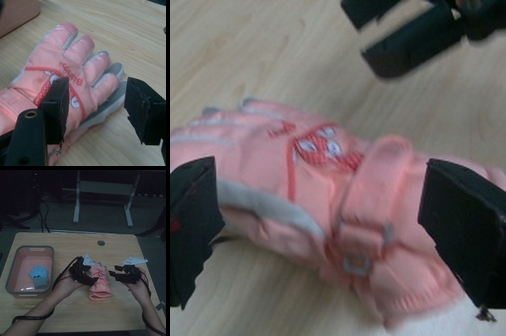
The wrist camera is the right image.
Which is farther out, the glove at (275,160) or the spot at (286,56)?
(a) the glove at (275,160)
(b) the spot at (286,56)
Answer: b
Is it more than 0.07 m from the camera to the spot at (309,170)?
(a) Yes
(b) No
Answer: a
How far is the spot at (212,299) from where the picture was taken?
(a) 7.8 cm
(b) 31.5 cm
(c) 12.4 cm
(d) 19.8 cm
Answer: d
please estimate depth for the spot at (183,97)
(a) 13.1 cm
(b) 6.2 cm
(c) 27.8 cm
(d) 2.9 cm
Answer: c
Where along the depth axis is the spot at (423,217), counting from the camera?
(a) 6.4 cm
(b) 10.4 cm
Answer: b
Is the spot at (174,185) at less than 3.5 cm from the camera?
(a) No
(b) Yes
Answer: a
